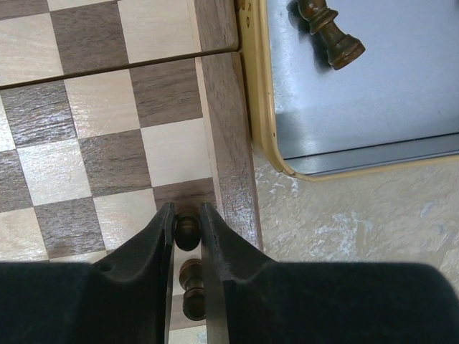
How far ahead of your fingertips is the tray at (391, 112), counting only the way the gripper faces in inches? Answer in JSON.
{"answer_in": 2.2}

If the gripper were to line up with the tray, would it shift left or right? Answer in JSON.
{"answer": "right"}

